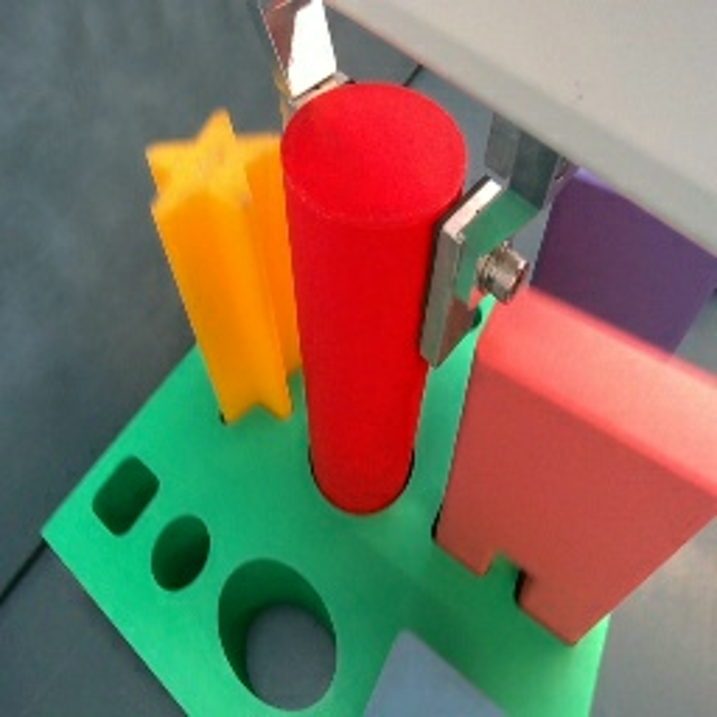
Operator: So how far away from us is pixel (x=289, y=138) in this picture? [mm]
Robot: 126 mm
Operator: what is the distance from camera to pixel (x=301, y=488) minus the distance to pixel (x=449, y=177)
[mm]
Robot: 94 mm
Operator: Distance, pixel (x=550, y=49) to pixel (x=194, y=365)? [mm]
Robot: 223 mm
